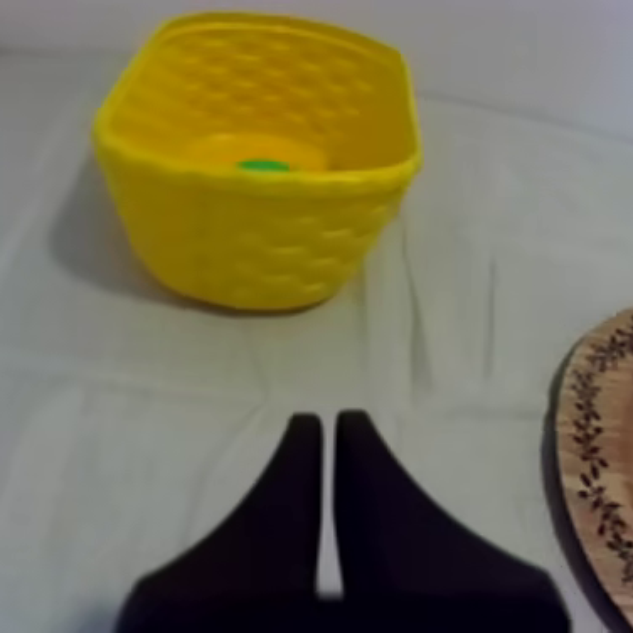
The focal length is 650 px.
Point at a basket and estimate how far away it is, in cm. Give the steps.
Pixel: (260, 238)
Opposite edges: (94, 146), (412, 178)
Apparent span = √((412 − 94)² + (178 − 146)²) = 320 px
True span ≈ 18.2 cm
Distance = focal length × true span / apparent span = 650 × 18.2 / 320 = 37.0 cm
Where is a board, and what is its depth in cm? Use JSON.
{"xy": [615, 489], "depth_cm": 35.5}
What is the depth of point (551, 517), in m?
0.344
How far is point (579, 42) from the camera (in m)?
0.607
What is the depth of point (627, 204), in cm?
59.0
